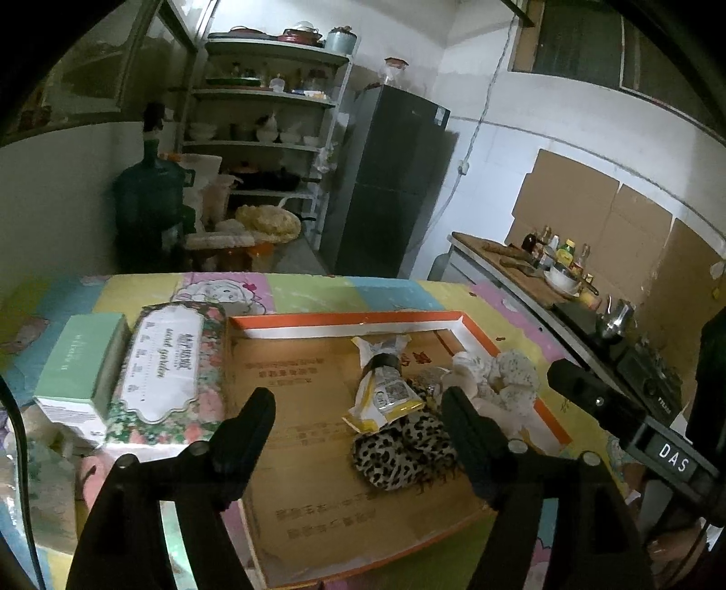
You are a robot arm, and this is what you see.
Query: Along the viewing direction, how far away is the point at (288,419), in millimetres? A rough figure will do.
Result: 206 millimetres
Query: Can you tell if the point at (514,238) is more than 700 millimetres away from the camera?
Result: yep
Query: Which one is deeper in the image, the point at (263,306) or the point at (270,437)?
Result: the point at (263,306)
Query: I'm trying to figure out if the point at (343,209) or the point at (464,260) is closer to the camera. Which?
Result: the point at (464,260)
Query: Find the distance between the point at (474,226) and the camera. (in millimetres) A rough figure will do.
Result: 1730 millimetres
